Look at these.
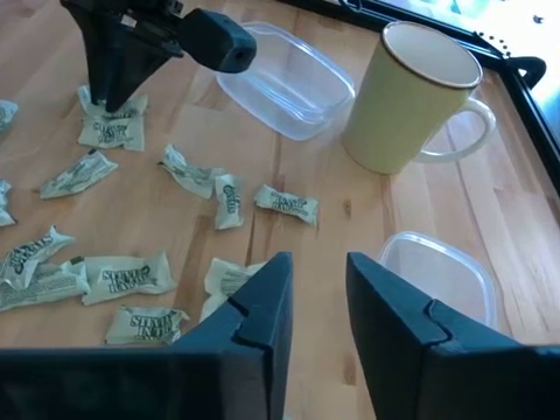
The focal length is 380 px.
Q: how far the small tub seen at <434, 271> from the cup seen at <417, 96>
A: 0.142m
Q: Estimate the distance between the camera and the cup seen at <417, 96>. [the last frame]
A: 0.308m
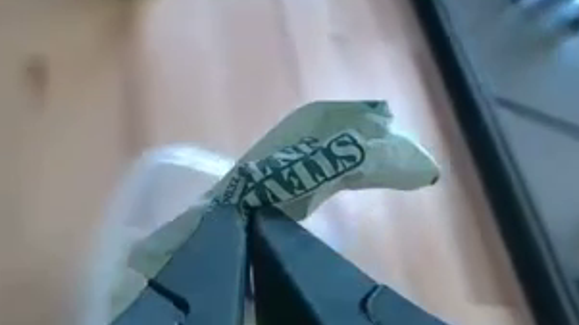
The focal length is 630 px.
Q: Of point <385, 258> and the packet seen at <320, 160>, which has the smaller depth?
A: The packet seen at <320, 160>
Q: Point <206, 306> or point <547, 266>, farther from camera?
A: Point <547, 266>
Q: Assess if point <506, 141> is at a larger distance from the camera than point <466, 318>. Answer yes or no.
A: Yes
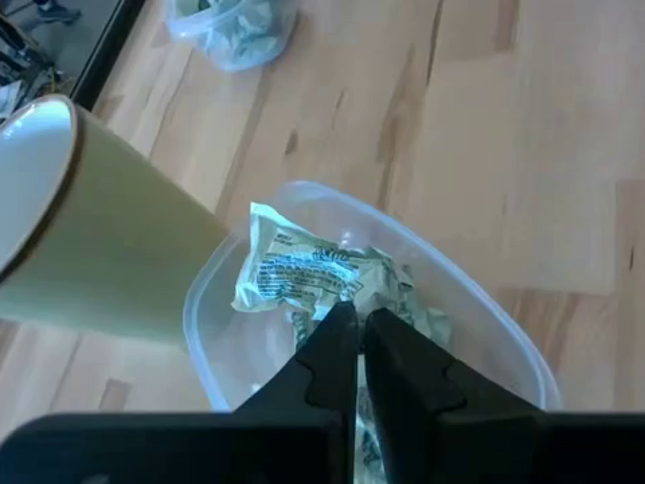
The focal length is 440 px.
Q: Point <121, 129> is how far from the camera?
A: 0.394m
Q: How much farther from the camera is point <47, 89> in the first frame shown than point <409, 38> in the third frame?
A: 0.081m
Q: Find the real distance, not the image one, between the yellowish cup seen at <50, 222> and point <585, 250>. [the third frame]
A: 0.197m
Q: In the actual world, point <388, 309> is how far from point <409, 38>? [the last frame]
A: 0.216m
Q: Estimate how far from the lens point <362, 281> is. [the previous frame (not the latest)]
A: 0.081m
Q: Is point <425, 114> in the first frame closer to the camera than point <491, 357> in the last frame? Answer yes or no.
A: No
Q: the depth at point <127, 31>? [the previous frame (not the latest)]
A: 0.270m
